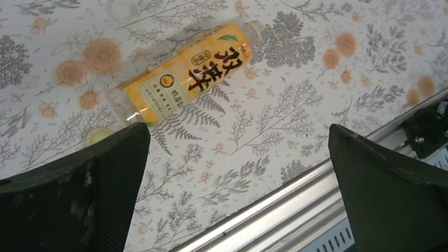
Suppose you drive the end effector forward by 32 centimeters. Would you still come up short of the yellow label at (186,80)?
No.

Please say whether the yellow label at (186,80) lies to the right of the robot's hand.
No.

